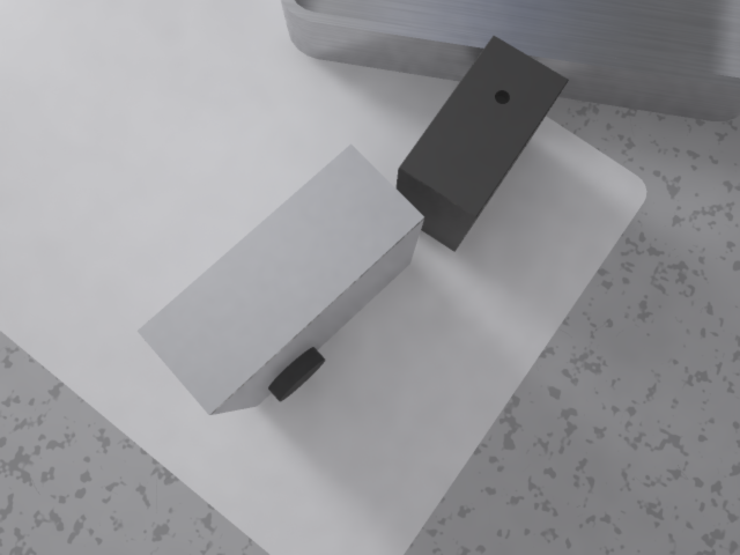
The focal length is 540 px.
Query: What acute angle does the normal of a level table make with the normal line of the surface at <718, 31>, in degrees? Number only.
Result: 0
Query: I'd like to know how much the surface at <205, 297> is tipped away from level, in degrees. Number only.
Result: 0
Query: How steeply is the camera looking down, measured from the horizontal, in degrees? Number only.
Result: 79
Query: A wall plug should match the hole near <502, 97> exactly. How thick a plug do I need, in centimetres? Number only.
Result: 0.7
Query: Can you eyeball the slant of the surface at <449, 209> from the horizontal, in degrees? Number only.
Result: 90
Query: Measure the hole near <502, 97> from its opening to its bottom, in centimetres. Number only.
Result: 0.5
